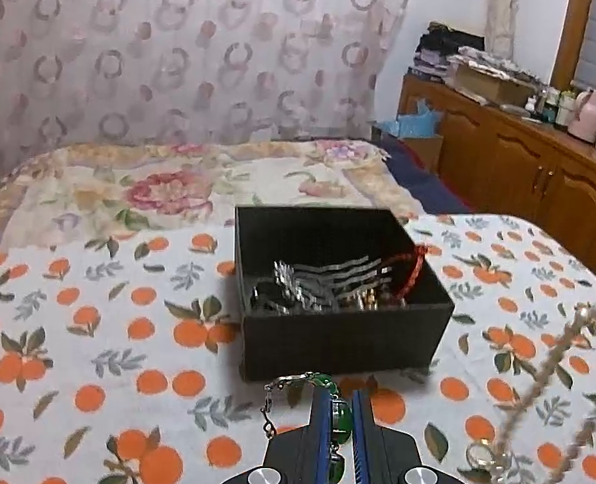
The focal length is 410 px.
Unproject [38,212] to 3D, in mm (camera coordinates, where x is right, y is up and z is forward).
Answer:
(-670, 98, 897)

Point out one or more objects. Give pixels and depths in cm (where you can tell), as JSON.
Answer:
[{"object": "black open box", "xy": [342, 329], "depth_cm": 22.9}, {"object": "wooden cabinet", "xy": [573, 177], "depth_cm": 126.4}, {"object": "floral blanket", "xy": [183, 184], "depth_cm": 116.0}, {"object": "necklace", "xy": [548, 384]}, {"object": "orange-print bedspread", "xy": [76, 376], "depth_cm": 22.8}, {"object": "green bead bracelet", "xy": [340, 423]}]

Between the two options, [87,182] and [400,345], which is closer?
[400,345]

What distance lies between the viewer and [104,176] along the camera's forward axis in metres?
1.166

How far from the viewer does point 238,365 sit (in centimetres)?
25.3

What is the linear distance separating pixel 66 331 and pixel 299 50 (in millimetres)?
2046

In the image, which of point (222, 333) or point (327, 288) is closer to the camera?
point (222, 333)

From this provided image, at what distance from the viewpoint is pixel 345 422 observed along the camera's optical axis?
11.4cm

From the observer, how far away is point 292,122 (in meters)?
2.204

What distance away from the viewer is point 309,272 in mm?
325

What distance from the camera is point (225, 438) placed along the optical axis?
0.674 ft

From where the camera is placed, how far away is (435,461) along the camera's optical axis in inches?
7.87

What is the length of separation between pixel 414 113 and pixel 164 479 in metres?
2.325

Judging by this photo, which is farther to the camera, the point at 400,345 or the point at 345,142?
the point at 345,142

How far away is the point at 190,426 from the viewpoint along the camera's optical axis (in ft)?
0.689

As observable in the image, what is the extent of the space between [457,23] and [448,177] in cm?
105.0

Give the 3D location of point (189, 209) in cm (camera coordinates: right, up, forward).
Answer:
(-27.8, 8.7, 102.5)

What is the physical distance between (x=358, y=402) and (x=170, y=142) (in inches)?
84.64
